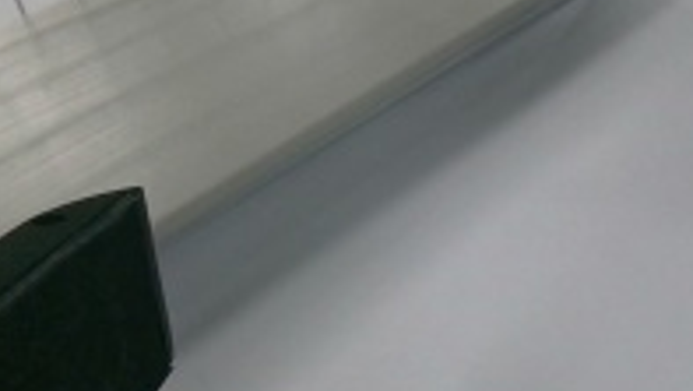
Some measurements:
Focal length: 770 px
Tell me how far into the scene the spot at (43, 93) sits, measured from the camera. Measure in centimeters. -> Around 32.7 centimeters
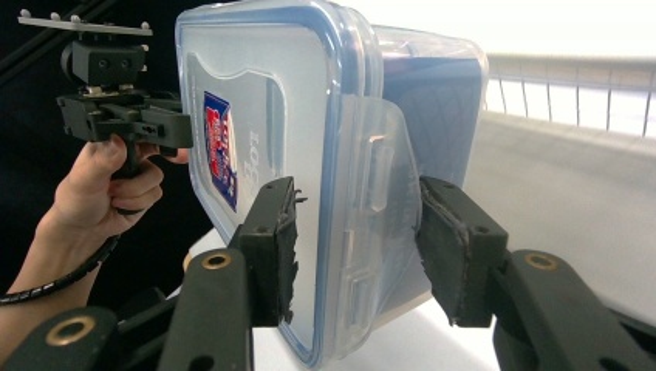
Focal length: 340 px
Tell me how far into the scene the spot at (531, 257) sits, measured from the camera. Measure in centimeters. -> Around 6.8 centimeters
